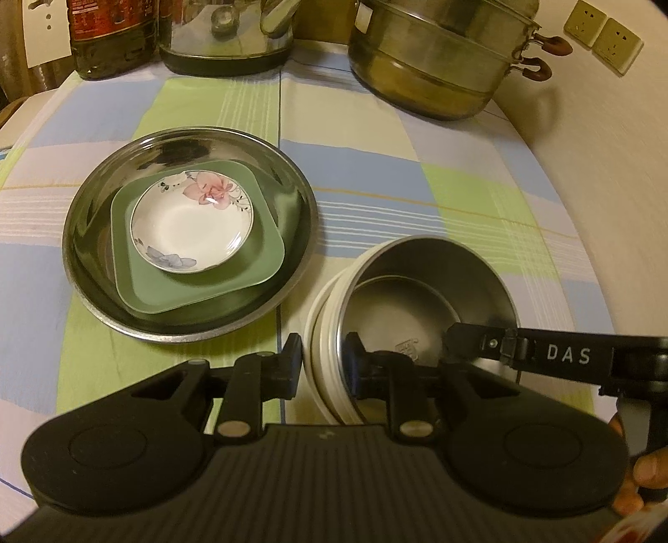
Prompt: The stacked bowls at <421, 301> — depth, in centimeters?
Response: 19.0 centimeters

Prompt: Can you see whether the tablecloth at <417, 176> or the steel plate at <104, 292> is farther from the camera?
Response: The tablecloth

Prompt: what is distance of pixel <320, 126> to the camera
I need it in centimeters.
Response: 35.4 centimeters

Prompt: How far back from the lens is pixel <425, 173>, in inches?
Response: 13.8 inches

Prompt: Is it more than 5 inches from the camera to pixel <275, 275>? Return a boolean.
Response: True

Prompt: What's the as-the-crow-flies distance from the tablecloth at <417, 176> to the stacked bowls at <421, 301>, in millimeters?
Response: 206 millimeters

